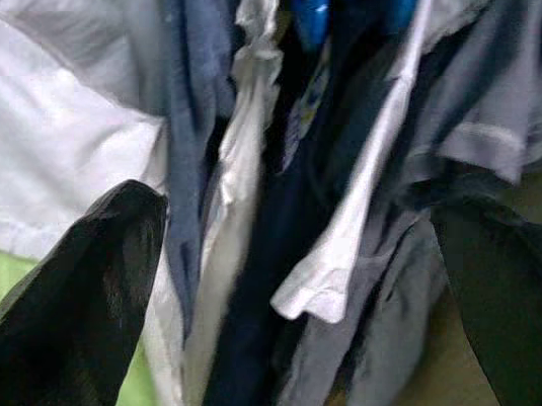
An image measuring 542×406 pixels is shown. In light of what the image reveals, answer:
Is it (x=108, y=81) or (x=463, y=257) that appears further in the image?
(x=108, y=81)

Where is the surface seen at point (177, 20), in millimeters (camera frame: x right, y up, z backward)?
(-52, 101, -222)

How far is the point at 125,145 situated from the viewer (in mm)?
272

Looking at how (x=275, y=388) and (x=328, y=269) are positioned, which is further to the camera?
(x=275, y=388)

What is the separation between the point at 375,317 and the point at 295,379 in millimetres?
114

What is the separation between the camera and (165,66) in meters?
0.244

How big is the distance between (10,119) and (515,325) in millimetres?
243

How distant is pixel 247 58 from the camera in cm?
25.3

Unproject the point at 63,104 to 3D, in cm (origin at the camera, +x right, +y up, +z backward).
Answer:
(-12.0, 5.7, -23.3)

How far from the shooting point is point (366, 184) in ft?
0.804

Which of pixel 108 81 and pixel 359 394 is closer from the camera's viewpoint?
pixel 108 81

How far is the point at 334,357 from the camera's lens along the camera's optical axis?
0.391 meters

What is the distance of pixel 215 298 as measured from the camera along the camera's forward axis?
1.399 feet

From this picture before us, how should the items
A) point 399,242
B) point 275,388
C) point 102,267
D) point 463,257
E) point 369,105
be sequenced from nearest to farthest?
point 102,267 < point 463,257 < point 369,105 < point 399,242 < point 275,388

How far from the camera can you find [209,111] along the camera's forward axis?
10.40 inches

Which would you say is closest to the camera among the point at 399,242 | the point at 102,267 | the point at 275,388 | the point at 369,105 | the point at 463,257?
the point at 102,267

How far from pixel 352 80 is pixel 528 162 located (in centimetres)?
10.6

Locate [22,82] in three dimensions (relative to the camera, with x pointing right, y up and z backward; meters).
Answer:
(-0.133, 0.064, -0.214)

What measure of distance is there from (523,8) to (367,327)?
0.950 feet

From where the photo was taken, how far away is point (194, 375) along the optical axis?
1.492ft

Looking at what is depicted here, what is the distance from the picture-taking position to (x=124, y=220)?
0.077 meters

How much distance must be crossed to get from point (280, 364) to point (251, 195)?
20.7 cm

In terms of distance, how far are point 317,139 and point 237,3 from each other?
9.6 cm
